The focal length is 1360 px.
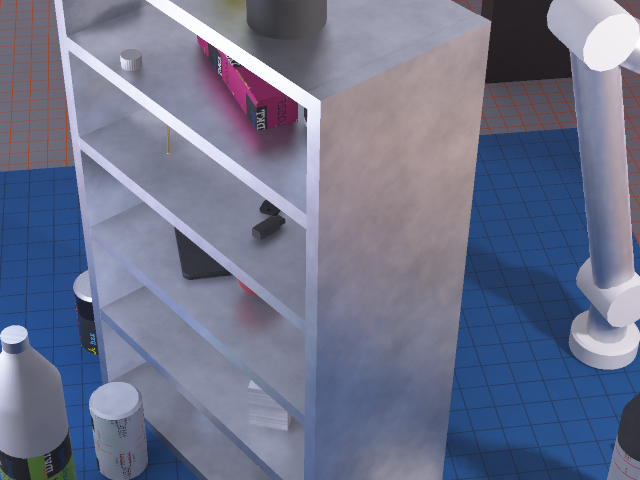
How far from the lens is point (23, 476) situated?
1.597 meters

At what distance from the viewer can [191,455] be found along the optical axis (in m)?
1.764

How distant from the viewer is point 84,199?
1666mm

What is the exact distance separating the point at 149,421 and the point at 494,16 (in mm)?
2380

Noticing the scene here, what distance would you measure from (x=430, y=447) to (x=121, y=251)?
444mm

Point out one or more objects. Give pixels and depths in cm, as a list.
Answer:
- plug (267,227): 145.7 cm
- can (119,430): 168.7 cm

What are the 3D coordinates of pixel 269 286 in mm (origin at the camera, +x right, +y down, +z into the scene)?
(-52, 48, 1402)

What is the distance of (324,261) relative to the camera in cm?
129.9

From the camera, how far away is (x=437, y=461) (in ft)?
5.475

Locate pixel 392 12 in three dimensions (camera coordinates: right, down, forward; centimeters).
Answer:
(6.9, -21.7, 129.6)

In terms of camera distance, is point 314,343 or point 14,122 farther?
point 14,122

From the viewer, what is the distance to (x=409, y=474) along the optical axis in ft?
5.370

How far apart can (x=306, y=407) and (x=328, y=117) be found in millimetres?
374

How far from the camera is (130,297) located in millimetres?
1794

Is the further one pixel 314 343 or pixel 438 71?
pixel 314 343

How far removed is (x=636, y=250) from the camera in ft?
6.971

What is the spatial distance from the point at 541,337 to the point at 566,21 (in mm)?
574
